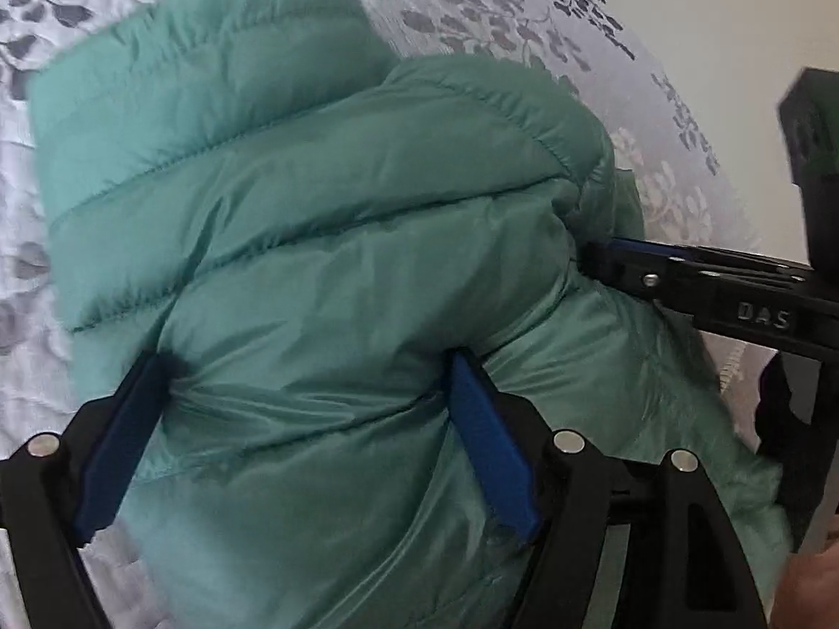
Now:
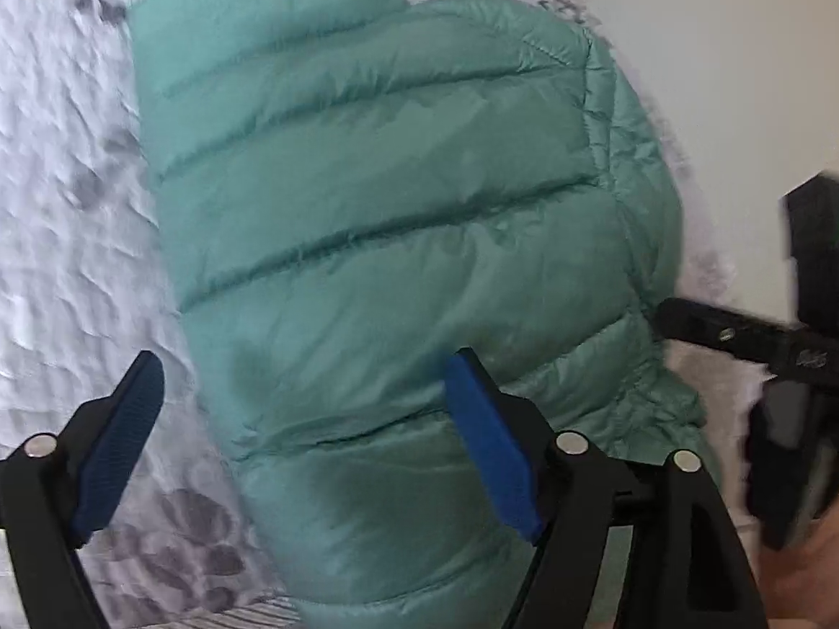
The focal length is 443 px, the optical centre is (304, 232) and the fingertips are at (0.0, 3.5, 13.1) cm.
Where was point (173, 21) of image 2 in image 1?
[76, 107]
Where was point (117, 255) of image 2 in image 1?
[40, 409]
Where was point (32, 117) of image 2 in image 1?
out of view
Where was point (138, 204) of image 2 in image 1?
[56, 343]
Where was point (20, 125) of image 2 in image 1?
out of view
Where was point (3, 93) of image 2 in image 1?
out of view
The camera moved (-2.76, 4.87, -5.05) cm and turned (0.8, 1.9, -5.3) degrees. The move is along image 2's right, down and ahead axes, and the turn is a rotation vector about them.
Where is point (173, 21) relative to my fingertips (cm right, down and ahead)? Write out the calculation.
In image 1: (76, 107)
Lens distortion: too large to triangulate
Depth by eye ≈ 20.2 cm
Right of the camera ≈ -6.7 cm
Down from the camera ≈ -10.8 cm
From the fingertips = (right, down, depth) − fingertips = (-6.7, -10.8, 20.2) − (0.0, 3.5, 13.1) = (-6.7, -14.3, 7.1) cm
Between the fingers? no
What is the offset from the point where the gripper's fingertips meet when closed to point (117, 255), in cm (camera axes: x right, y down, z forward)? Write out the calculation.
In image 1: (40, 409)
Lens distortion: too large to triangulate
Depth by eye ≈ 18.3 cm
Right of the camera ≈ -8.3 cm
Down from the camera ≈ 1.0 cm
From the fingertips = (right, down, depth) − fingertips = (-8.3, 1.0, 18.3) − (0.0, 3.5, 13.1) = (-8.3, -2.5, 5.2) cm
Between the fingers? no
